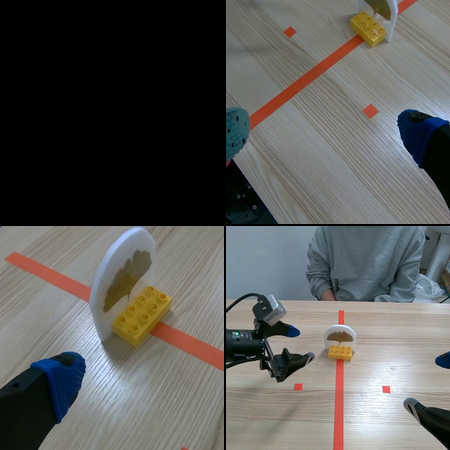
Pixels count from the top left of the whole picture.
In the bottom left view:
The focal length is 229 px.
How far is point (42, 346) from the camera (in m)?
0.244
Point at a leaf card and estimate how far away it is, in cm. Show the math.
Position in the image: (123, 284)
Edge pixels: (92, 313), (152, 239)
Span in the image = √((152 - 92)² + (313 - 239)²) = 95 px
Actual span ≈ 8.4 cm
Distance = focal length · actual span / span in the image = 229 · 8.4 / 95 = 20.2 cm
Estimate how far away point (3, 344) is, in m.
0.248
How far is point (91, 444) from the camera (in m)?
0.195
